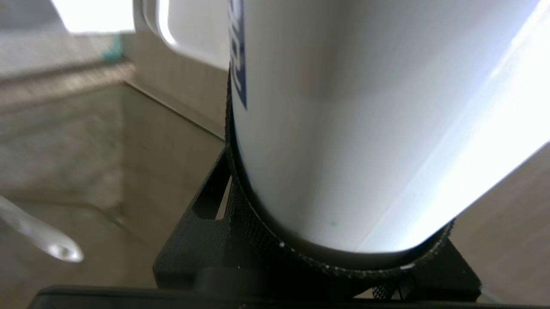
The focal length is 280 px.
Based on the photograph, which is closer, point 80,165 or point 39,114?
point 39,114

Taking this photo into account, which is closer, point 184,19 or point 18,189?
point 184,19

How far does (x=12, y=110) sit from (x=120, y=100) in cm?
24.1

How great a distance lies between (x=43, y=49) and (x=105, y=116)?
0.22m

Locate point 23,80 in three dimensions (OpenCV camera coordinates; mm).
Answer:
(-535, -155, 578)

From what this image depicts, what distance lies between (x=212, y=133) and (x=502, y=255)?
0.72m

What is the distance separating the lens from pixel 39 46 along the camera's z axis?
60.7cm

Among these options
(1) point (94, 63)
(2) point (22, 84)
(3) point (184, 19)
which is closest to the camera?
(3) point (184, 19)

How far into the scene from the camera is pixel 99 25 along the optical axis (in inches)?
10.50

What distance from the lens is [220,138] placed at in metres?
0.72

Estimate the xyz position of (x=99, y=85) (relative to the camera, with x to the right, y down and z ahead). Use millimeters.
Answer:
(-457, -178, 709)

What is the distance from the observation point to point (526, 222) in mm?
537

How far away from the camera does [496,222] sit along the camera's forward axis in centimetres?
56.1

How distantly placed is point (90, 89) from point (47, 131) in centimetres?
15.0

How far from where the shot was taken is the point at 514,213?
21.19 inches

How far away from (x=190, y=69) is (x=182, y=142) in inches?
7.43

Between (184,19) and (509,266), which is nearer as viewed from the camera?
(184,19)

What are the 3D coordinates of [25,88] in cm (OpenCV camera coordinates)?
(-52.2, -13.7, 56.9)

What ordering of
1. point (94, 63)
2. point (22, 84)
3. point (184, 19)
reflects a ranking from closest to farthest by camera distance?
point (184, 19), point (22, 84), point (94, 63)

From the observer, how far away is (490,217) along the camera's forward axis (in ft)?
1.84

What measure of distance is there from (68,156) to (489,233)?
106.3 cm

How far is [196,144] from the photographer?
2.392 feet

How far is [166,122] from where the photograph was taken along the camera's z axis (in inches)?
29.31
